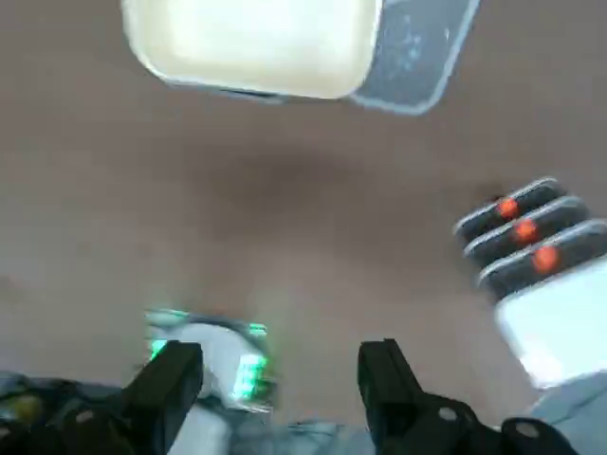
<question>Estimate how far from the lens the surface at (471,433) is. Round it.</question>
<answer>3 inches</answer>
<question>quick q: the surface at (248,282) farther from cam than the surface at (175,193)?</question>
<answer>yes</answer>
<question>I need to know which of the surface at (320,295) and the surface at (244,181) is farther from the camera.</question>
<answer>the surface at (320,295)</answer>
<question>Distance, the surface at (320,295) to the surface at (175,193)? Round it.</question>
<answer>11 inches</answer>
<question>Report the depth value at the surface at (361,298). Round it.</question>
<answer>23 inches</answer>
